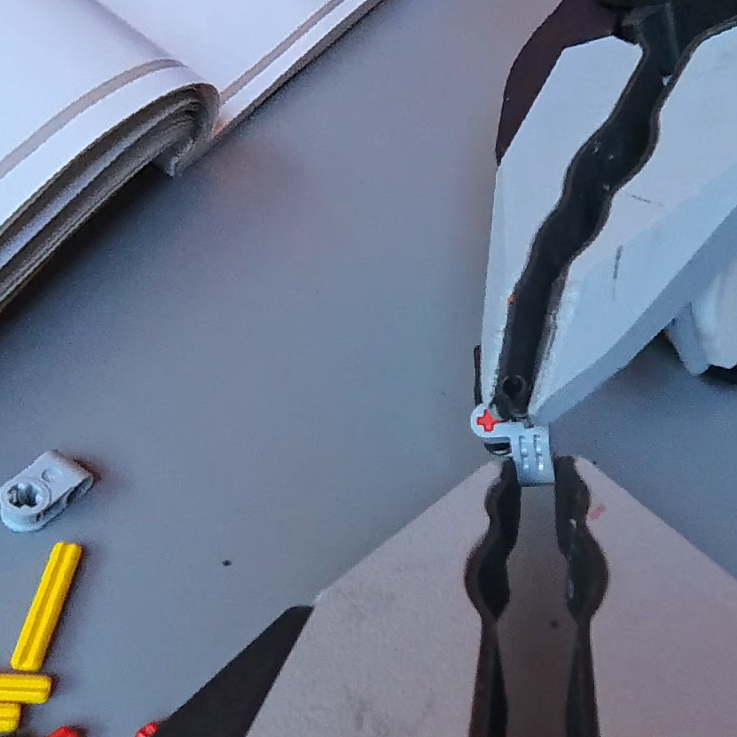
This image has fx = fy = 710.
Along the camera's viewing axis, the surface at (621, 473) is 20 centimeters out.
Comparing the surface at (555, 315) and the surface at (248, 219), the smaller distance from the camera belongs to the surface at (555, 315).
The surface at (267, 235) is at a depth of 21 centimeters.
The estimated depth of the surface at (452, 76) from the camera is 27 centimeters.
Of the surface at (214, 59) and the surface at (682, 333), the lower depth value goes to the surface at (682, 333).
Going straight from the surface at (452, 76) to the surface at (555, 315) covers 17 centimeters.
The surface at (248, 219) and the surface at (214, 59) sit about 5 centimeters from each other.
